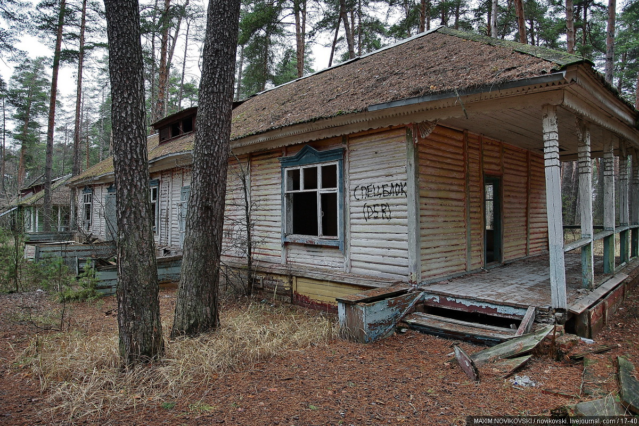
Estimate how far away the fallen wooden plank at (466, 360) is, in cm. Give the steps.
Edge pixels: (454, 345), (478, 380)
True span ≈ 43.3 cm
Span in pixels = √((478 - 454)² + (380 - 345)²) = 42 px
Focal length ≈ 360 px
Depth = focal length × true span / span in pixels = 360 × 43.3 / 42 = 371.1 cm
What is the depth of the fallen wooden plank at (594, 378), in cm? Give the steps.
Edge pixels: (596, 354), (596, 397)
True span ≈ 39.3 cm
Span in pixels = 397 - 354 = 43 px
Depth = focal length × true span / span in pixels = 360 × 39.3 / 43 = 329.0 cm
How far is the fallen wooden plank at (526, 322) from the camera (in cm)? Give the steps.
Edge pixels: (534, 306), (520, 335)
True span ≈ 39.5 cm
Span in pixels = √((534 - 520)² + (335 - 306)²) = 32 px
Depth = focal length × true span / span in pixels = 360 × 39.5 / 32 = 444.4 cm
